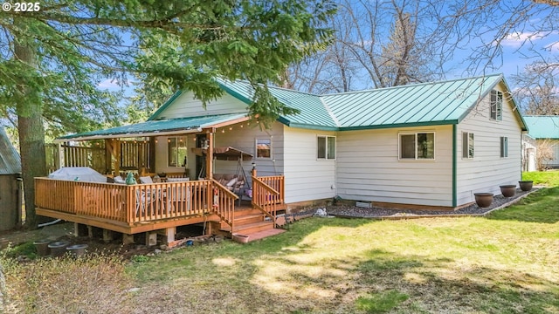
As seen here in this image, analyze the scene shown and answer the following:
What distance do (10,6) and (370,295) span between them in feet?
22.4

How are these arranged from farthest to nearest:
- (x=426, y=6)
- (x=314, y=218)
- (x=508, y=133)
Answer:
(x=508, y=133), (x=314, y=218), (x=426, y=6)

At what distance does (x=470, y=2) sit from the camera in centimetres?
554

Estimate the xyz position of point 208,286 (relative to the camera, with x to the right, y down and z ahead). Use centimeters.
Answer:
(-107, 195, 568)

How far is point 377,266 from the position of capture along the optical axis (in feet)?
21.5

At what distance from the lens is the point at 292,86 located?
84.2 feet

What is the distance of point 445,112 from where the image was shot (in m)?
11.2

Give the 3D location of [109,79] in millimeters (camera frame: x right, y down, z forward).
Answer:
(-4129, -1879, 9156)

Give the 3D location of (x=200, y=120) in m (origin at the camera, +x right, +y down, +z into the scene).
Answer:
(-2.43, -1.11, 11.56)

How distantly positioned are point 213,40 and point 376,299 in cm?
427

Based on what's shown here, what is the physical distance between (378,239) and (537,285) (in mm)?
3455

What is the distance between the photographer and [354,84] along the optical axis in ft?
85.7

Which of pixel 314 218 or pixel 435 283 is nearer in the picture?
pixel 435 283

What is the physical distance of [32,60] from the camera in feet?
36.4

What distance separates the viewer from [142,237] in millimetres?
8844

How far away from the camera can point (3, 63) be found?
680 centimetres

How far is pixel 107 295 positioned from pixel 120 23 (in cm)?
359

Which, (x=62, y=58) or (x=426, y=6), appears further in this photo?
(x=62, y=58)

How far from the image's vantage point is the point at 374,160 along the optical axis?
1259 centimetres

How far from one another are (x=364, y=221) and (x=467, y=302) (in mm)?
5680

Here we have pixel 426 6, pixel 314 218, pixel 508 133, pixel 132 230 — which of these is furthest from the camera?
pixel 508 133

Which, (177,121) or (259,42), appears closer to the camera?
(259,42)

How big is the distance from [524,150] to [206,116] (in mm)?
24364
